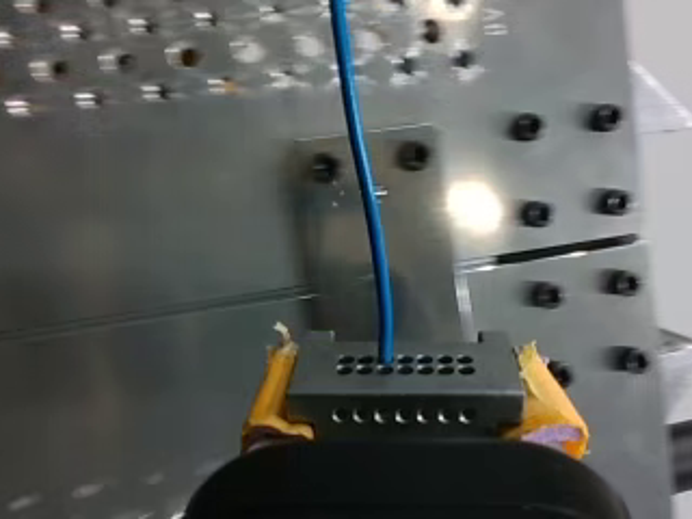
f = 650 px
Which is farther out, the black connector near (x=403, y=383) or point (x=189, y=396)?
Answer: Looks like point (x=189, y=396).
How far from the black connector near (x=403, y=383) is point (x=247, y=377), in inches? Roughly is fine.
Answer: Around 5 in, point to point.
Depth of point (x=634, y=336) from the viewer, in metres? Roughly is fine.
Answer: Point (x=634, y=336) sits about 0.23 m away.
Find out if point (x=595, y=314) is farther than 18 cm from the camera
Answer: Yes.
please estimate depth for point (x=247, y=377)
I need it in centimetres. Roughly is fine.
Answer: About 22 cm from the camera.
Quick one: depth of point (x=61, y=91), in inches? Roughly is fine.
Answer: Roughly 8 in.
